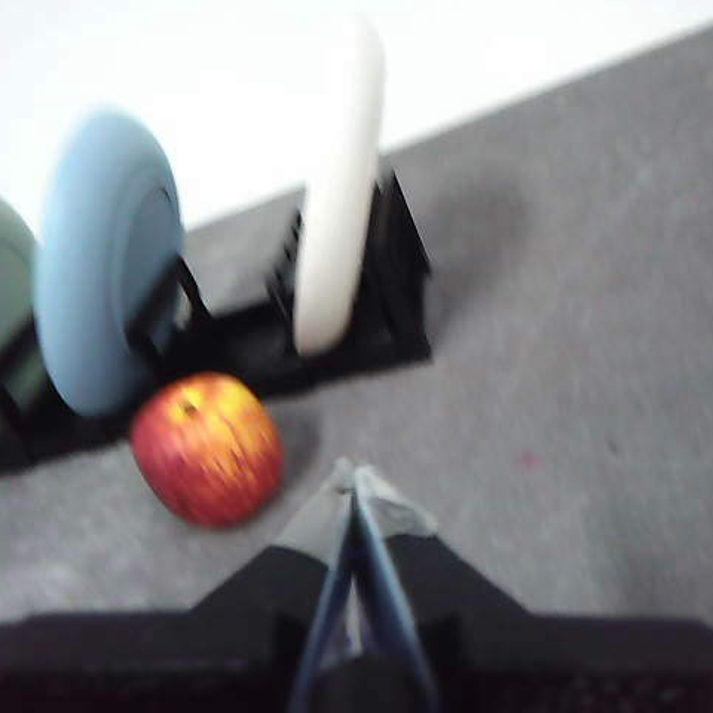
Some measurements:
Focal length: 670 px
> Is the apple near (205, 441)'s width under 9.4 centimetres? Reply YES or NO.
YES
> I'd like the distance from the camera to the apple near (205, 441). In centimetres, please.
Approximately 32.5 centimetres
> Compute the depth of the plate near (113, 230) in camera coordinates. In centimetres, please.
Approximately 37.4 centimetres
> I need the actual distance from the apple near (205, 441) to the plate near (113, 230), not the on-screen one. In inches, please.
Approximately 5.4 inches
